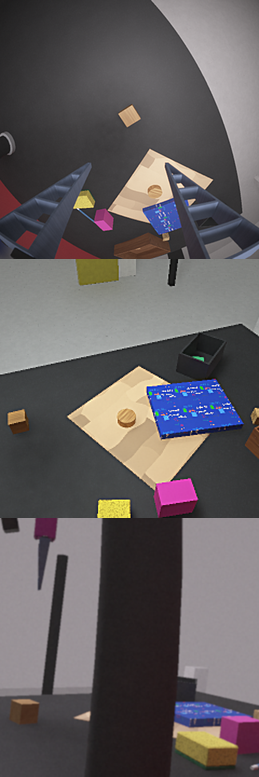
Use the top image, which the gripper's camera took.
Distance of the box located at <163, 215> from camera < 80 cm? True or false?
true
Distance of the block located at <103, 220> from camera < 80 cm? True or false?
true
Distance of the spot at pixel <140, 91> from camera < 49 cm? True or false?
true
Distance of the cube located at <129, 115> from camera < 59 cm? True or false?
true
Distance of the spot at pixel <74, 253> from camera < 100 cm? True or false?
true
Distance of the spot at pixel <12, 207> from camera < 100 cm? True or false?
true
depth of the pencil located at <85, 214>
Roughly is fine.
approx. 47 cm
